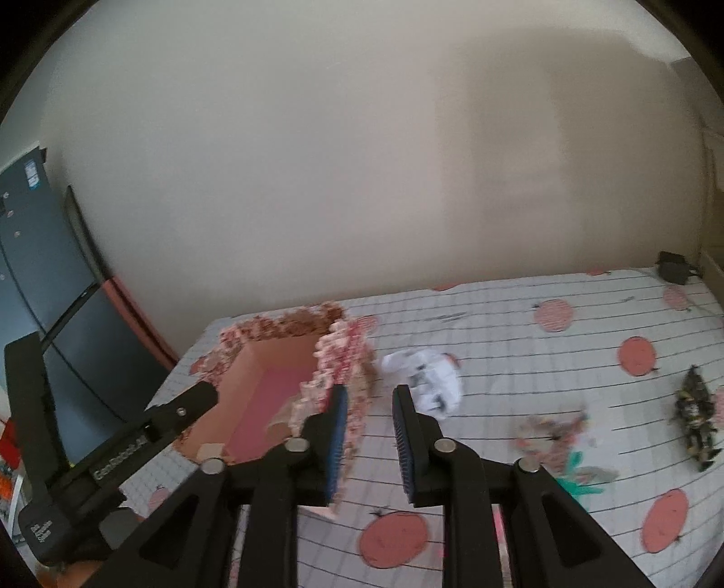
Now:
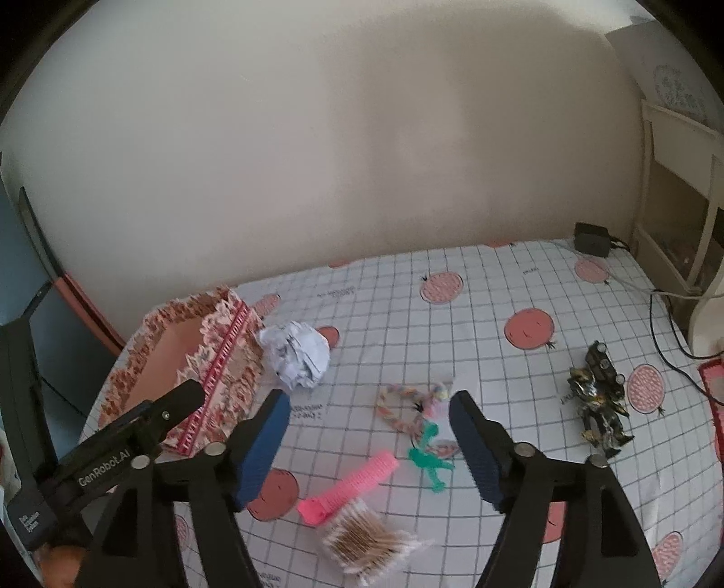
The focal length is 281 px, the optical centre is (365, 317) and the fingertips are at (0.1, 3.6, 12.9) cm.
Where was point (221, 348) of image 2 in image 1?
[337, 374]
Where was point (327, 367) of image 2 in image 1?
[460, 397]
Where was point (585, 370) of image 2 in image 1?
[688, 392]
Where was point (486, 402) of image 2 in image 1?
[612, 428]
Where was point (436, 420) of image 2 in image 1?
[581, 448]
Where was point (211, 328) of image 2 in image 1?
[327, 351]
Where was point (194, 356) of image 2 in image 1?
[310, 384]
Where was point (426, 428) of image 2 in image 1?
[571, 457]
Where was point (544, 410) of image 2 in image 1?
[657, 431]
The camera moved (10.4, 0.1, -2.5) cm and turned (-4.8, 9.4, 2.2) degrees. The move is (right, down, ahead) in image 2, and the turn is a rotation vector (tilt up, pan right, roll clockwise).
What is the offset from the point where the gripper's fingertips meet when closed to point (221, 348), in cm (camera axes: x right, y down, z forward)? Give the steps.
Match in image 1: (337, 374)
Lens distortion: too large to triangulate
Estimated depth ≈ 31.5 cm
Right of the camera ≈ -18.0 cm
Down from the camera ≈ 3.8 cm
Offset = (right, down, depth) - fingertips = (-18.0, 3.8, 31.5) - (0.1, 3.6, 12.9) = (-18.1, 0.2, 18.6) cm
Between the fingers? no
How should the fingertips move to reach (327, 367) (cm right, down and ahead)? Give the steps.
Match in image 1: (460, 397)
Lens distortion: too large to triangulate
Estimated depth ≈ 36.2 cm
Right of the camera ≈ -5.1 cm
Down from the camera ≈ 6.5 cm
Offset = (right, down, depth) - fingertips = (-5.1, 6.5, 36.2) - (0.1, 3.6, 12.9) = (-5.2, 2.9, 23.3) cm
Between the fingers? no
